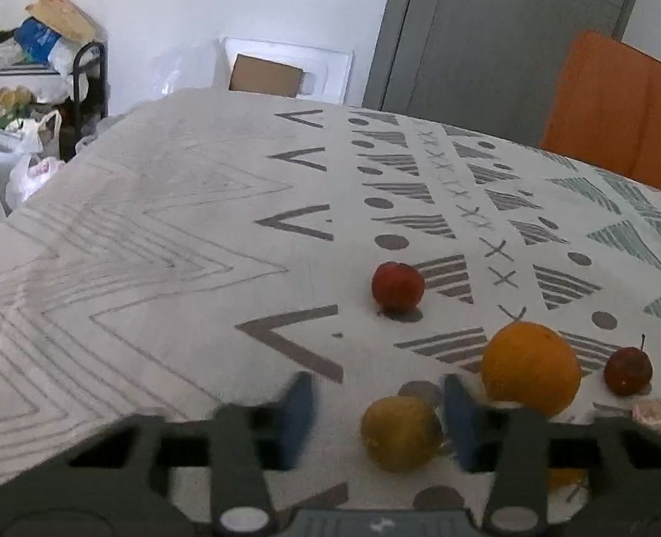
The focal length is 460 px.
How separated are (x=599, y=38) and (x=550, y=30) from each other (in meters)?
0.94

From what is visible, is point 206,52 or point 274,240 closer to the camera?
point 274,240

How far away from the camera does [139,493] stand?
0.06 meters

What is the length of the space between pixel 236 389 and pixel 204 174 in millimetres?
163

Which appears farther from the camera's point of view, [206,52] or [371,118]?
[206,52]

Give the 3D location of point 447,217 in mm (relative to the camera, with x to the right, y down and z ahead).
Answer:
(72, -32, 278)

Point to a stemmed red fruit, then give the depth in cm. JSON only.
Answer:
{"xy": [628, 369], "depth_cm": 18.2}

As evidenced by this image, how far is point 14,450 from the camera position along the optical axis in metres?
0.12

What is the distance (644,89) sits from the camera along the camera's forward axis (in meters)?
0.62

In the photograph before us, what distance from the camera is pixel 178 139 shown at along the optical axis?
12.49 inches

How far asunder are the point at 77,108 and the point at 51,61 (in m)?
0.20

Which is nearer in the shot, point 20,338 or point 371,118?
point 20,338

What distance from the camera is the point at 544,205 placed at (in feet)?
1.06

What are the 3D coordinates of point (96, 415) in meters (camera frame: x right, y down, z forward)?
(-0.083, 0.050, 0.140)

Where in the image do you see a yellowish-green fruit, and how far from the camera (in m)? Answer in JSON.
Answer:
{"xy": [400, 433], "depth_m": 0.138}

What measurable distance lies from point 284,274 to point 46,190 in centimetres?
16.5

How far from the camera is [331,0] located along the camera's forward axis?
1.34 meters

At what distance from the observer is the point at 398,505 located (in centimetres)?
13.7

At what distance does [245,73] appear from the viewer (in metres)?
1.46
